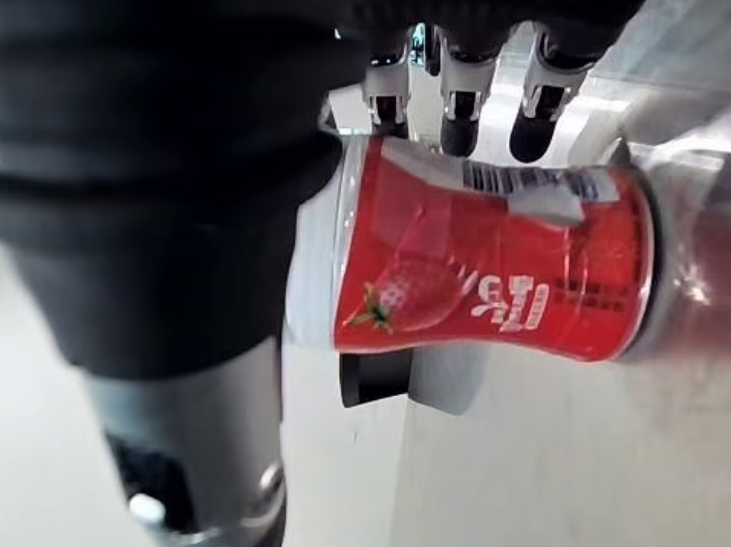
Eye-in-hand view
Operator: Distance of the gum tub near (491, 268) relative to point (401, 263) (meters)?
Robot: 0.021
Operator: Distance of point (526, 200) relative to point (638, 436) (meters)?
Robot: 0.061
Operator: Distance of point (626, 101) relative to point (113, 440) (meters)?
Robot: 0.151
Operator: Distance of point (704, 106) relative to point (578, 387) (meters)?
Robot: 0.083
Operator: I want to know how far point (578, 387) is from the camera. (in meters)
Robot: 0.139
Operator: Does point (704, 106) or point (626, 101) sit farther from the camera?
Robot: point (626, 101)
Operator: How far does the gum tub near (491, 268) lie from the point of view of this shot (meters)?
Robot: 0.105
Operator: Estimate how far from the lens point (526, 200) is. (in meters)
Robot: 0.108
